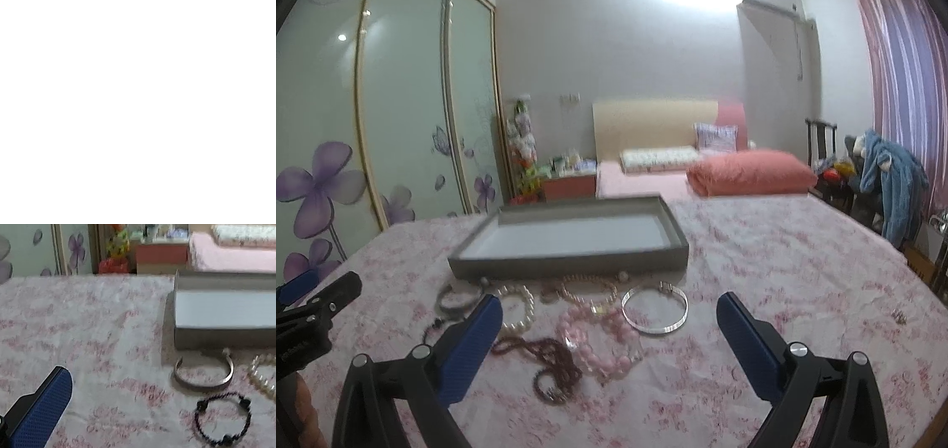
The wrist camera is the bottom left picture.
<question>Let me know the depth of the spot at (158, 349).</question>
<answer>31.8 centimetres</answer>
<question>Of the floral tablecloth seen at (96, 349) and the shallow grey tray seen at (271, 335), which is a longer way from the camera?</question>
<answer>the floral tablecloth</answer>
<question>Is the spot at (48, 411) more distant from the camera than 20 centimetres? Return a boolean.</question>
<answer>false</answer>
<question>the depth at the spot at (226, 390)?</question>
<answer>24.8 centimetres</answer>
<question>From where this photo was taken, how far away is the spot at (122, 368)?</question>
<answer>29.2 centimetres</answer>
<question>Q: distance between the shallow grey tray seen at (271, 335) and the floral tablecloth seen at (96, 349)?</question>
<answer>22.4 centimetres</answer>
